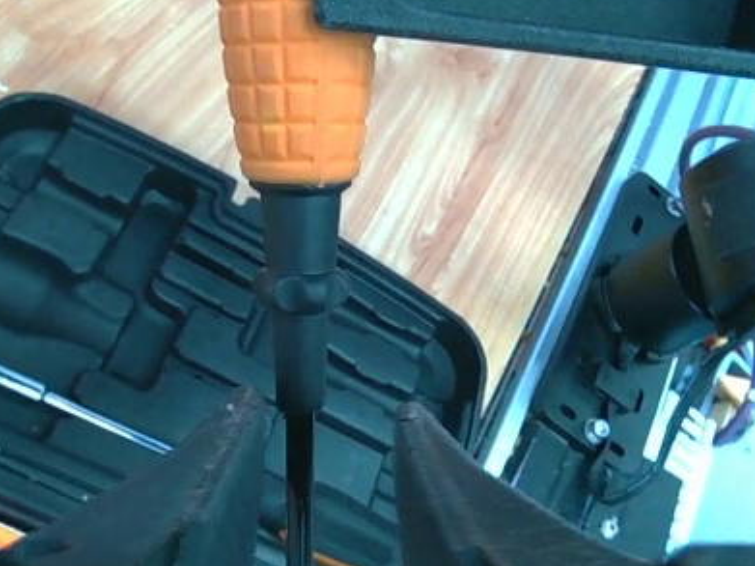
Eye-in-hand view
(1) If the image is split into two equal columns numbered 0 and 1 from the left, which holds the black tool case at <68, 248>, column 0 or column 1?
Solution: Column 0.
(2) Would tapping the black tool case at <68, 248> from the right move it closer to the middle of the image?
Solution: No.
